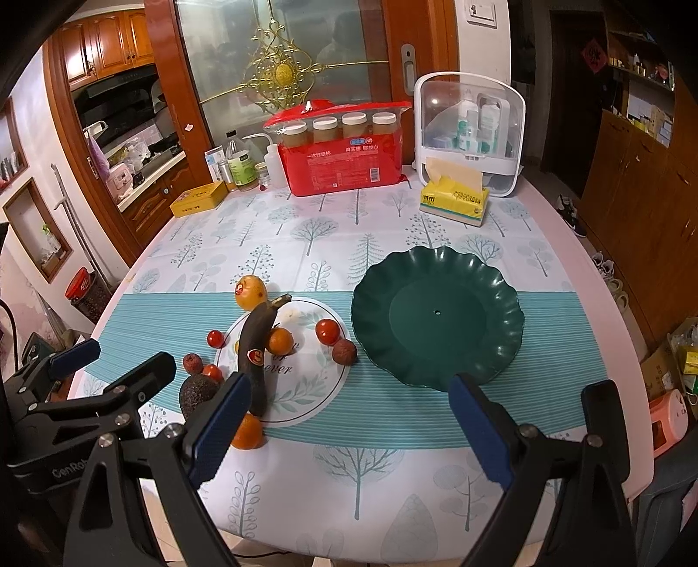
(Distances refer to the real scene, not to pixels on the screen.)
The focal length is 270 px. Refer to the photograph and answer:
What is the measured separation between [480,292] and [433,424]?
20.6 centimetres

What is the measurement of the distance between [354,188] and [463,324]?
450mm

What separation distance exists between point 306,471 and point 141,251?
1.584m

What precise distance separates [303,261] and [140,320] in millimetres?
376

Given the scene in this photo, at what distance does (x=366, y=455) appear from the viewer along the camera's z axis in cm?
25.7

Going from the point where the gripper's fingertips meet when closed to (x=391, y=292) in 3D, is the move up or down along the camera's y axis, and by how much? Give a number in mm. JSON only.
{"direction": "up", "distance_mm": 48}

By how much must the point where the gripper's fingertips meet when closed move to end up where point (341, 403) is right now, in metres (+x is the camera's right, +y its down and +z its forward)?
(-0.012, 0.086, 0.172)

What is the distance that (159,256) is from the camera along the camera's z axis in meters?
0.576

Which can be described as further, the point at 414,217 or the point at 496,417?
the point at 414,217

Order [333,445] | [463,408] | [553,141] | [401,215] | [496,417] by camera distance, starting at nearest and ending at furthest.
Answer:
[496,417] < [463,408] < [333,445] < [401,215] < [553,141]

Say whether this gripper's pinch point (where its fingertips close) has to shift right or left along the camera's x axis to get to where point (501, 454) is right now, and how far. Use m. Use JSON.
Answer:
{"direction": "right", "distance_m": 0.047}

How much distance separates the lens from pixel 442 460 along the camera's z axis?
0.788 ft

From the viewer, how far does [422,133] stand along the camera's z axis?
0.493 metres

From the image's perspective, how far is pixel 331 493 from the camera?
0.759ft

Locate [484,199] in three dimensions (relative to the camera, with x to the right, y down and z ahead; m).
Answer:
(0.276, -0.207, 0.468)

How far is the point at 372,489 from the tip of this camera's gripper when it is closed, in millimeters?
195

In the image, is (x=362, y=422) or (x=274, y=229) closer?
(x=362, y=422)

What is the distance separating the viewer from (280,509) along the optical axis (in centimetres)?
22.0

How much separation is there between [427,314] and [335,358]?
14.1 cm

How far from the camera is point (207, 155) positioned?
69.6 cm

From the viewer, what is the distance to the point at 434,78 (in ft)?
1.362

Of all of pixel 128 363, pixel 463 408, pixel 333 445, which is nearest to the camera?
pixel 463 408

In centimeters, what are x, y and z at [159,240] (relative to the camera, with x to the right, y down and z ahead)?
(-57.1, -17.7, 63.5)

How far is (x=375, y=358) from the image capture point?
1.012 feet

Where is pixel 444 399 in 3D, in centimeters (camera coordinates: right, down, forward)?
(11.1, 11.8, 28.6)

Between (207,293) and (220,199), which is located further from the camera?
(220,199)

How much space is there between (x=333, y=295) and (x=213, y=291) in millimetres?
234
